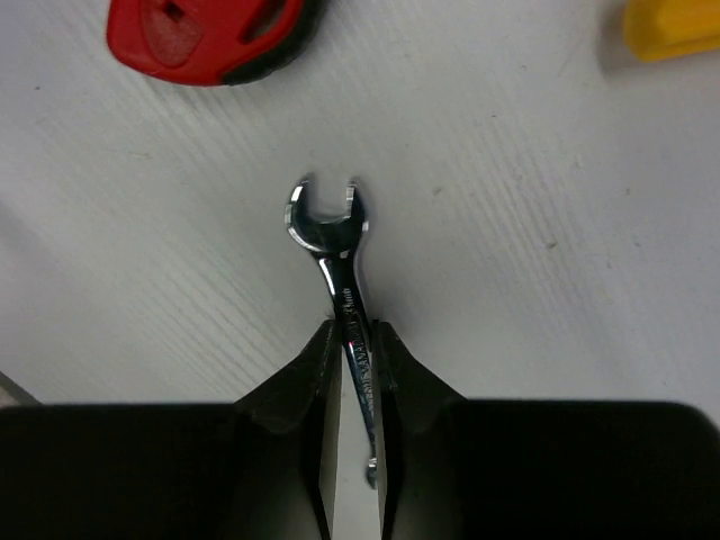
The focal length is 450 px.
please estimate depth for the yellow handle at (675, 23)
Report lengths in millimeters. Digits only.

90

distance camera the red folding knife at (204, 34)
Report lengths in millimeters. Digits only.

90

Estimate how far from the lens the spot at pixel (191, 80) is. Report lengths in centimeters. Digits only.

9.6

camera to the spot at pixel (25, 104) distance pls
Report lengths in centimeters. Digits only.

11.8

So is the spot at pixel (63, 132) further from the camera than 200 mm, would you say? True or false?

false

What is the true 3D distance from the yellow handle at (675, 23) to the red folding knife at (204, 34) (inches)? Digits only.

3.8

